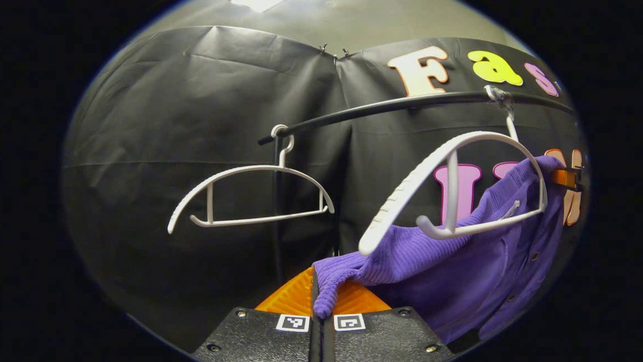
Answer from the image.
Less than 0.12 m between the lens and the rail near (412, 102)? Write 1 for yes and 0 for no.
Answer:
0
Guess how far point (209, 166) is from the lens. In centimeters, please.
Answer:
About 33.8 cm.
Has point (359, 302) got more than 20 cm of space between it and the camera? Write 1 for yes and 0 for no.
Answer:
0
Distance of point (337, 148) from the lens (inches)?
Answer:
About 23.8 in.
